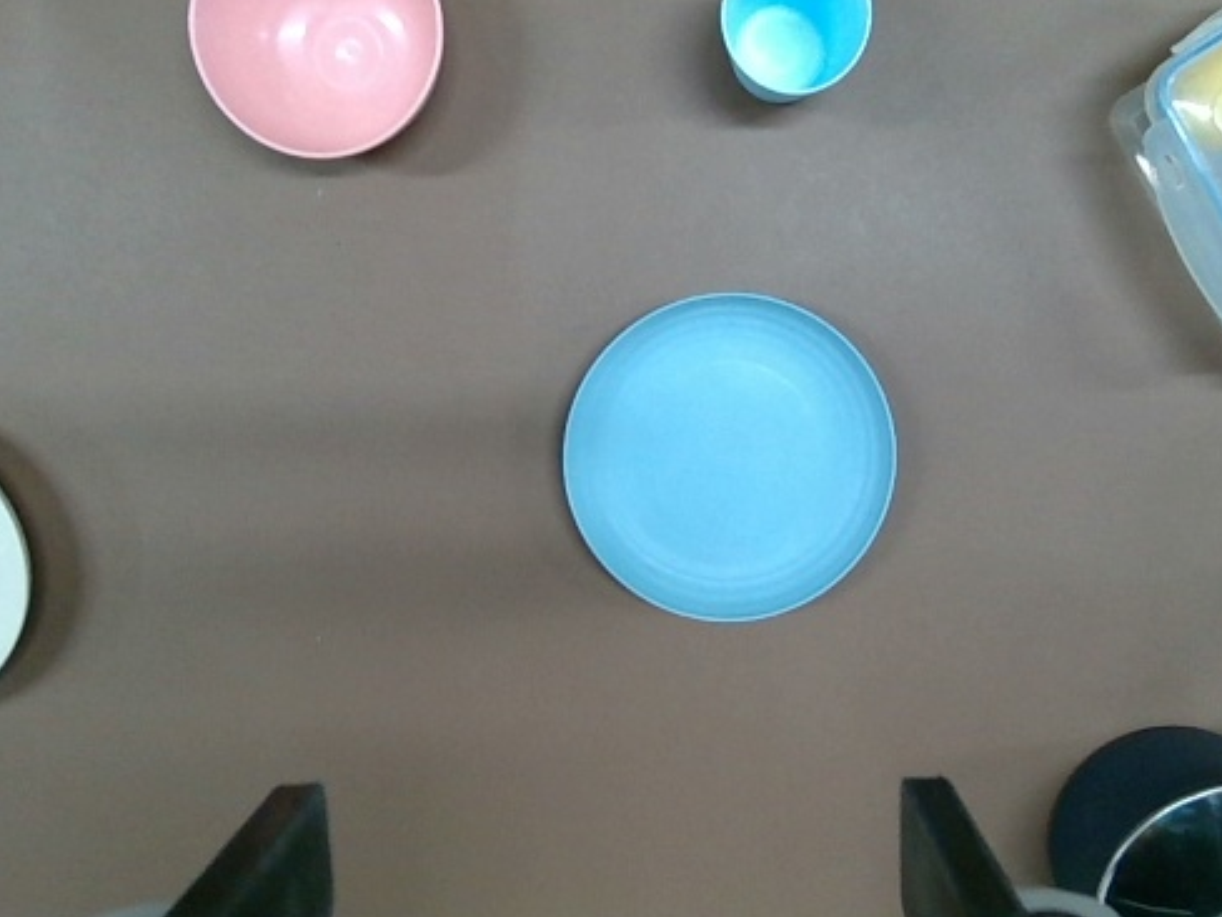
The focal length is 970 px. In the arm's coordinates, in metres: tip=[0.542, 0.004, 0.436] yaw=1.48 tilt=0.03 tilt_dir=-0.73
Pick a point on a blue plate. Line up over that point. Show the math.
Blue plate: at (729, 434)
Spot straight below the gripper: (671, 436)
Error right in the picture ≈ 0.036 m
Error up in the picture ≈ 0.000 m
Picture right, in the arm's axes = (cos(yaw), sin(yaw)) = (cos(1.48), sin(1.48)) = (0.091, 0.996)
Picture up, in the arm's axes = (-sin(yaw), cos(yaw)) = (-0.996, 0.091)
Move = error right * picture right + error up * picture up = 0.036 * (0.091, 0.996) + 0.000 * (-0.996, 0.091) = (0.003, 0.036) m
Target = tip + move = (0.542, 0.004) + (0.003, 0.036) = (0.545, 0.040) m
Distance to move = sqrt(0.003^2 + 0.036^2) = 0.036 m
Already lined up (within 0.02 m)? 0.036 >= 0.02, so no
